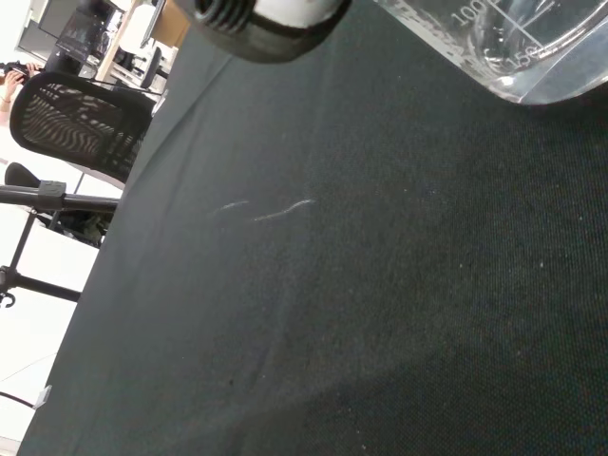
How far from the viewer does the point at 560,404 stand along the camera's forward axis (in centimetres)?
11.1

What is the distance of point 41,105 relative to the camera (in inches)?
76.85

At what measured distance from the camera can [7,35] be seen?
17.016ft

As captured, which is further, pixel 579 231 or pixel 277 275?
pixel 277 275

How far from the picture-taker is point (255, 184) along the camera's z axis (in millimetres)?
319

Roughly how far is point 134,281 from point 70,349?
0.15 metres

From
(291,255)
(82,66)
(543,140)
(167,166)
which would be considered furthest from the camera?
(82,66)

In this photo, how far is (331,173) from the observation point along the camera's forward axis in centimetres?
24.2

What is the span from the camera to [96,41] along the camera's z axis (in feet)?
17.34

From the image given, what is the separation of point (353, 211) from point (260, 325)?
0.206 feet

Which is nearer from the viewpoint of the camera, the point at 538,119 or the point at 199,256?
the point at 538,119

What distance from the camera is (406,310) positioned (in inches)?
6.35

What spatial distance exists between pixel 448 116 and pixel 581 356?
0.10m

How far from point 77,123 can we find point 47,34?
396.2 cm

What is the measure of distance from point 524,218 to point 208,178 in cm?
29.9

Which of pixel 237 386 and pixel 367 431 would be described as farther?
pixel 237 386

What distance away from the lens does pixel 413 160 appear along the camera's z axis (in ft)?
0.63

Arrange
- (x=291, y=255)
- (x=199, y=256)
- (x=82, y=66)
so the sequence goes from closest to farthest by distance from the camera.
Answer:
1. (x=291, y=255)
2. (x=199, y=256)
3. (x=82, y=66)

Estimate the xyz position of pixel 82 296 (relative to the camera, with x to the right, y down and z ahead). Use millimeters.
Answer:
(-247, 75, 644)

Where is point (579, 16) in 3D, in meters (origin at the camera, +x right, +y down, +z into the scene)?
(0.057, -0.045, 0.123)

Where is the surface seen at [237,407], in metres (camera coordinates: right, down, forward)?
(-0.026, 0.068, 0.221)

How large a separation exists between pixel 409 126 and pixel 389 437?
107 mm

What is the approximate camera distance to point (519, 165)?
0.15 m
